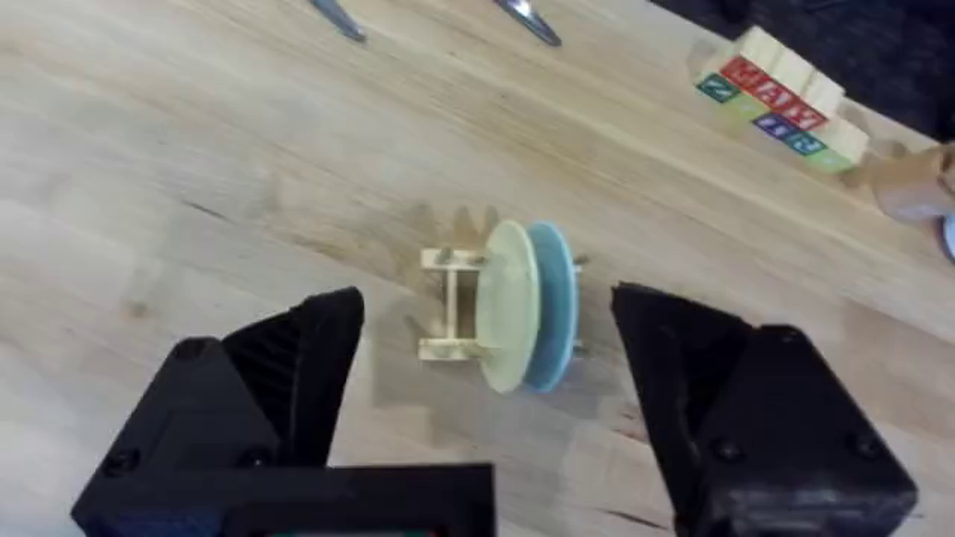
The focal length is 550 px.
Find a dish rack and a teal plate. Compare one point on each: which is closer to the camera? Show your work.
Dish rack: at (454, 311), depth: about 41.7 cm
Teal plate: at (551, 305), depth: about 34.2 cm
Compare the depths: 34.2 < 41.7
Answer: teal plate
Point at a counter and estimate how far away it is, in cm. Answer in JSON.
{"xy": [178, 149], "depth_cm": 40.5}
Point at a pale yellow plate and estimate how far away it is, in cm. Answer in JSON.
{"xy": [509, 305], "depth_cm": 35.6}
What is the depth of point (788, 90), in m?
0.433
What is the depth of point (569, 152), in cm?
45.7
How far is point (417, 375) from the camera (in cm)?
41.7
